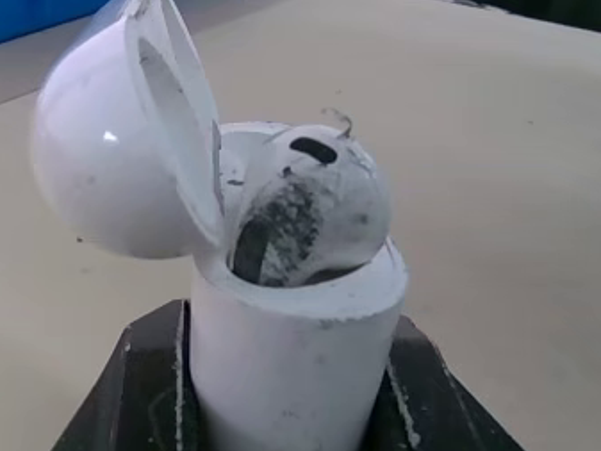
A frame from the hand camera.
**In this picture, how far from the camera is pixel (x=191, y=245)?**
The depth is 62 millimeters.

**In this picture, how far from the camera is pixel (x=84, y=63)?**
The depth is 61 millimeters.

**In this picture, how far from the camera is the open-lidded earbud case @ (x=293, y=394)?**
The depth is 65 millimeters.

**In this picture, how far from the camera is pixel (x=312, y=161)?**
The depth is 63 millimeters.

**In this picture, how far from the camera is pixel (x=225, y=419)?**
The depth is 68 millimeters.

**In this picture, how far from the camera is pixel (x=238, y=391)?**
The depth is 66 millimeters.

